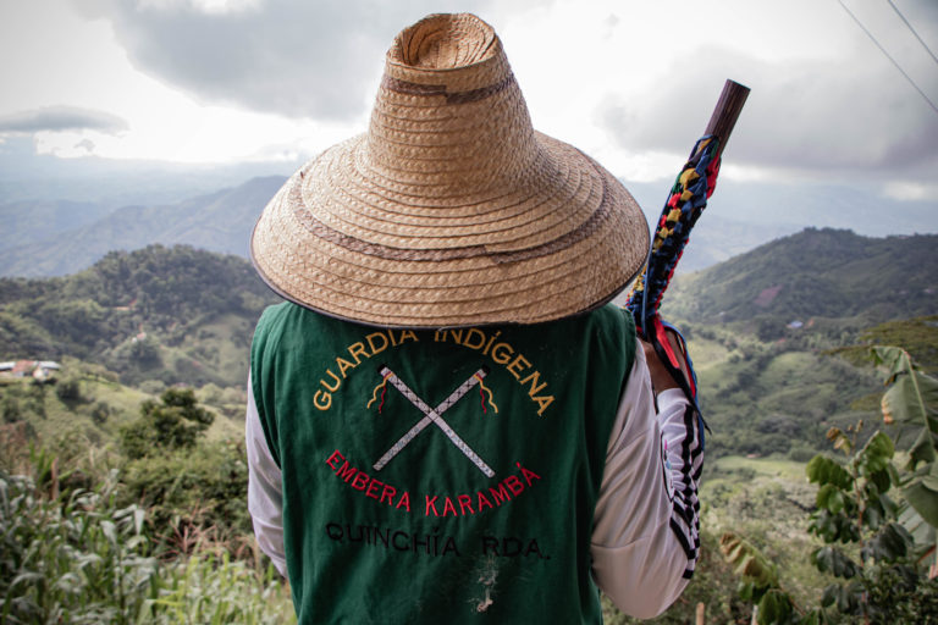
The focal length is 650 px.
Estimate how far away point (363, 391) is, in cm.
75.1
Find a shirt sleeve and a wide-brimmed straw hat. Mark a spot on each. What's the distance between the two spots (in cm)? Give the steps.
Shirt sleeve: pixel (647, 498), depth: about 75.9 cm
Wide-brimmed straw hat: pixel (452, 202), depth: about 75.1 cm
Gap in the image plane: about 41.2 cm
Depth gap = 75.9 - 75.1 = 0.8 cm
Total distance = sqrt(gap in the image plane^2 + depth gap^2) = sqrt(41.2^2 + 0.8^2) = 41.2 cm
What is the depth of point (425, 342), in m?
0.734
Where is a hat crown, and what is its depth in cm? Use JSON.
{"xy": [450, 111], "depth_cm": 72.6}
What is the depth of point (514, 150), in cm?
76.5
